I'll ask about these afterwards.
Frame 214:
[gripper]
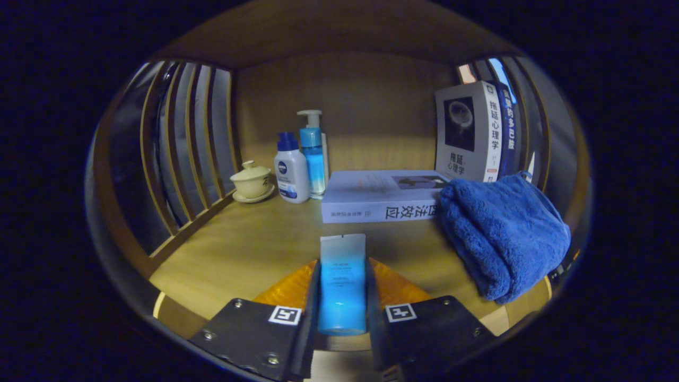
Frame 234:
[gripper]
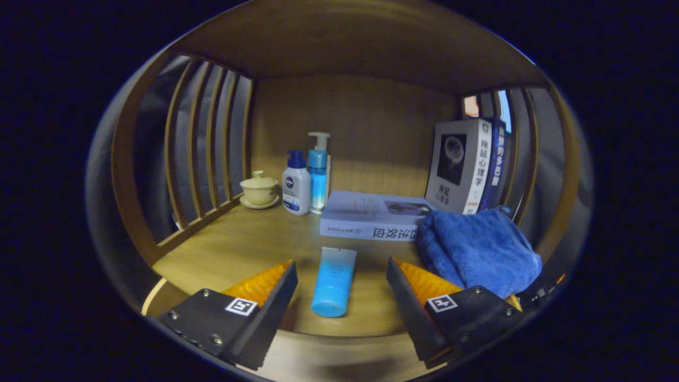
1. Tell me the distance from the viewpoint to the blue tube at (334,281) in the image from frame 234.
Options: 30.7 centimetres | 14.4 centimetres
14.4 centimetres
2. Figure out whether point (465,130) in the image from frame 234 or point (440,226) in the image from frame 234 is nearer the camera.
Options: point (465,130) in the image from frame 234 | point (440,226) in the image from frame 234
point (440,226) in the image from frame 234
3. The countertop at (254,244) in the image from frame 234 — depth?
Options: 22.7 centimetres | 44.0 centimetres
22.7 centimetres
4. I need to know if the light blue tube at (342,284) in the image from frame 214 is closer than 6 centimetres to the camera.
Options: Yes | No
No
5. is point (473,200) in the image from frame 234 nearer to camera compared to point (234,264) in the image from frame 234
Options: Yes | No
No
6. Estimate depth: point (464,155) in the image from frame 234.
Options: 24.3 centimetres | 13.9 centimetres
24.3 centimetres
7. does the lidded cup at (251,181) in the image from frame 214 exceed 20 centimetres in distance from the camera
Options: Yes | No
Yes
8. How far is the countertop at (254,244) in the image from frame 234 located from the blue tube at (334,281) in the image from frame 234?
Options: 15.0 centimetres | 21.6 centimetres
15.0 centimetres
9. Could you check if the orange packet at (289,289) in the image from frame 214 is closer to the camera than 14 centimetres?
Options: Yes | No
Yes
